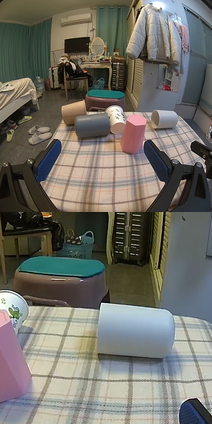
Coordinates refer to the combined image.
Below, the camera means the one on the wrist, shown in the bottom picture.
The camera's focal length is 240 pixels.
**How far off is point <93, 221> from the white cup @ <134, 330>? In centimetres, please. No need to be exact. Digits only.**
229

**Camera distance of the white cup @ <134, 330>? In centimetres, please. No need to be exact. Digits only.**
30

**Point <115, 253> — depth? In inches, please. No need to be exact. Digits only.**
92

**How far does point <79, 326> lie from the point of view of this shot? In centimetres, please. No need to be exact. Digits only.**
40

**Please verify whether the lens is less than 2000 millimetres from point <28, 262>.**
Yes.

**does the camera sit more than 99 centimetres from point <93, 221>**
Yes.

